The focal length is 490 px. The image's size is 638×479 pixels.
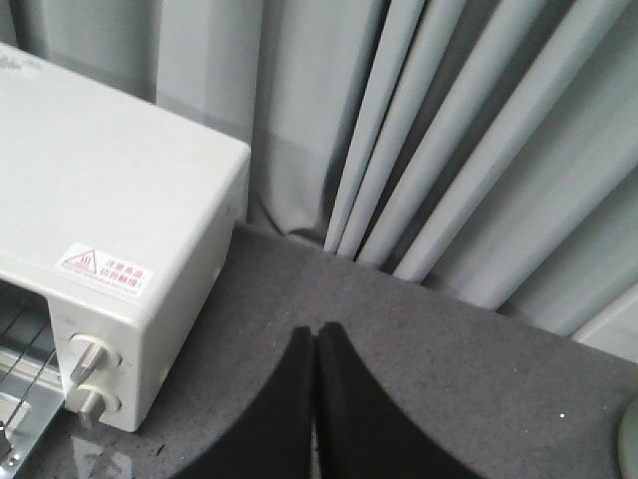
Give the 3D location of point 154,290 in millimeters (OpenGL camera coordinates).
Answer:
(-108, -40, -315)

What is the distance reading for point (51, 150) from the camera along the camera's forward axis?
1.199 ft

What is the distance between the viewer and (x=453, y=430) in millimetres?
540

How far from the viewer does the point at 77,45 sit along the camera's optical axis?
1.731ft

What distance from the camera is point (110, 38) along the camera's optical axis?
1.729ft

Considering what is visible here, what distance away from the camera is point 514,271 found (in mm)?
622

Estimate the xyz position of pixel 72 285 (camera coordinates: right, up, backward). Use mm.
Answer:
(-153, -35, -300)

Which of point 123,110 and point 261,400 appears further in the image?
point 123,110

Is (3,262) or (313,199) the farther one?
(313,199)

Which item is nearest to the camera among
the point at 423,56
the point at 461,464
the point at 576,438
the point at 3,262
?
the point at 461,464

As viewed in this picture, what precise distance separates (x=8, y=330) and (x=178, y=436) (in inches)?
6.95

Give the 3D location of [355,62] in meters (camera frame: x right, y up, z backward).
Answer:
(0.033, 0.171, -0.503)

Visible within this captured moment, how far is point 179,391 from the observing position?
483mm

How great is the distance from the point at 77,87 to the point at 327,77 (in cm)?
24.6

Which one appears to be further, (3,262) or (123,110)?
(123,110)

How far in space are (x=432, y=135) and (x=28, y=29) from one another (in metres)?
0.451

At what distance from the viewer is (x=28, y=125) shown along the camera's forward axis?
0.376 m

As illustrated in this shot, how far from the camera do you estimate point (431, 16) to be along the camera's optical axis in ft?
1.449

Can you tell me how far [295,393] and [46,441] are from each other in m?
0.442

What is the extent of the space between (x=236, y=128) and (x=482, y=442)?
44.9 cm

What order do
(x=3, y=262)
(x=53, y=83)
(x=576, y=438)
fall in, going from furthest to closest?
1. (x=576, y=438)
2. (x=53, y=83)
3. (x=3, y=262)

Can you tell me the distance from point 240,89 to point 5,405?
368 mm

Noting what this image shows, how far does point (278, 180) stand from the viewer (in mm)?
650
